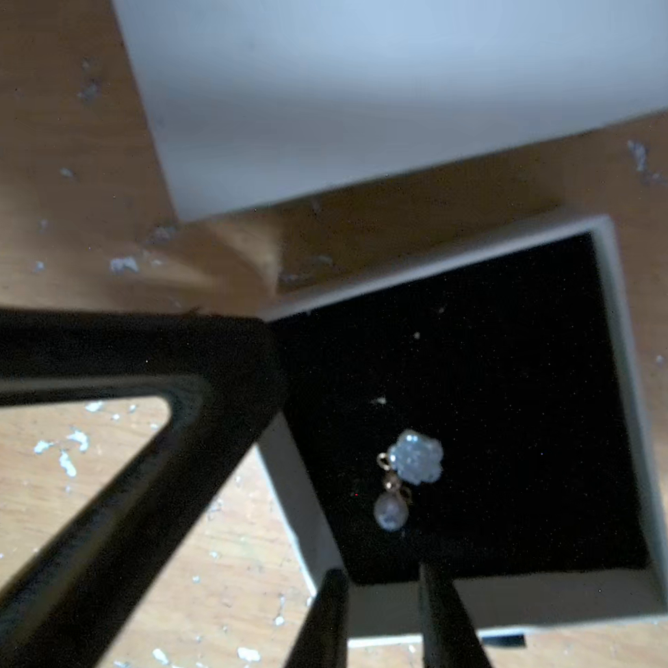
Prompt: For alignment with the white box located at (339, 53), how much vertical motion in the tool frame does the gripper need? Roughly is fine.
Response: 4 inches up

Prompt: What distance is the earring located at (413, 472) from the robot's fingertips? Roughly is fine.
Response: 1 inch

